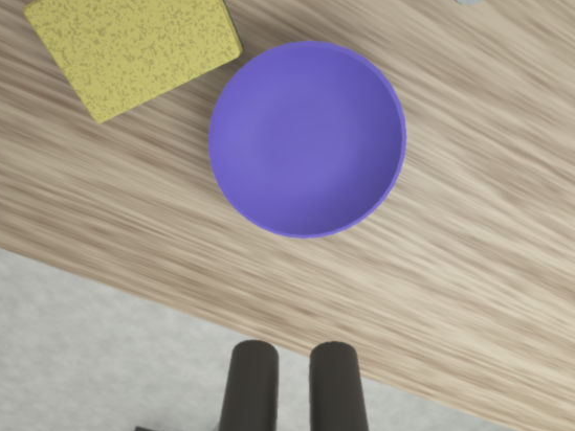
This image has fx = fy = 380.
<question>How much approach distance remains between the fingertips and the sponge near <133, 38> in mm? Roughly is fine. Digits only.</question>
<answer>187</answer>
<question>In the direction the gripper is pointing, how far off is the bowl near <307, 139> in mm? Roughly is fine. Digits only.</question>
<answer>206</answer>
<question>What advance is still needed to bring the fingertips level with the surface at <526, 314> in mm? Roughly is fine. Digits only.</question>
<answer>205</answer>
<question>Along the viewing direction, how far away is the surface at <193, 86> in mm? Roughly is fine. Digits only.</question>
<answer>267</answer>
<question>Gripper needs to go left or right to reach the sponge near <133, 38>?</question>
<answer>left</answer>
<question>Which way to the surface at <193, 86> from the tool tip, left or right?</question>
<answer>left</answer>
